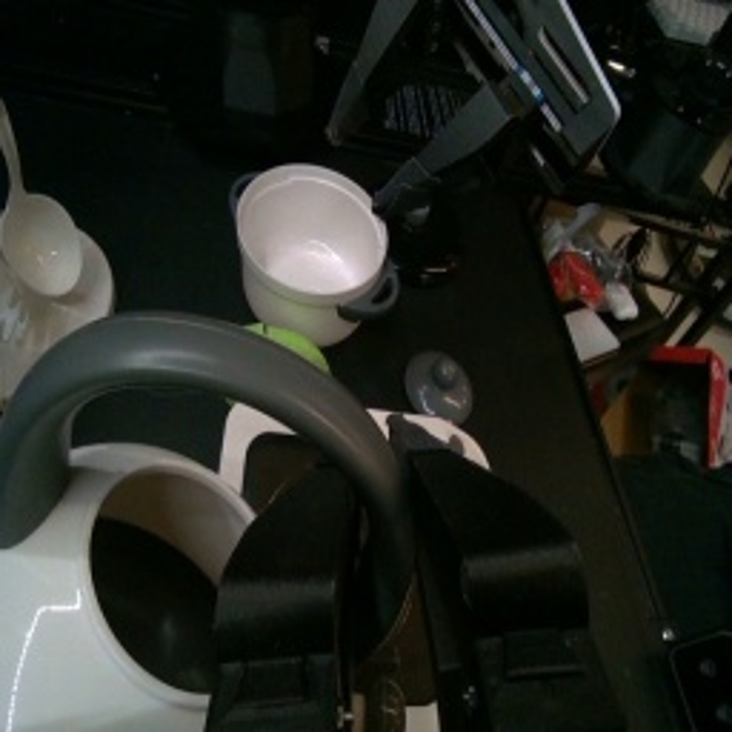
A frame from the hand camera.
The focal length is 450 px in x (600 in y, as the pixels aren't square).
**How far is it from point (284, 601) over to point (561, 579)? Answer in millimeters.**
44 millimeters

**how far is it point (330, 610) to point (487, 573)
Answer in millimeters.**
25 millimeters

**Please compute the straight-line distance between point (330, 627) and point (501, 576). Answer in millimeters.**
28 millimeters

**At what distance from the camera does point (330, 627) appear? Answer in millimeters.**
69 millimeters

**If I'm looking through this camera, how far away is point (330, 610)? Answer in millimeters.**
69 millimeters

**Looking at this photo, what's the depth of point (561, 579)? Answer in millimeters.**
71 millimeters

**Depth estimate for point (501, 576), please. Answer in millimeters.**
71 millimeters

**What's the depth of point (284, 601) in this frame? Answer in millimeters.**
70 millimeters

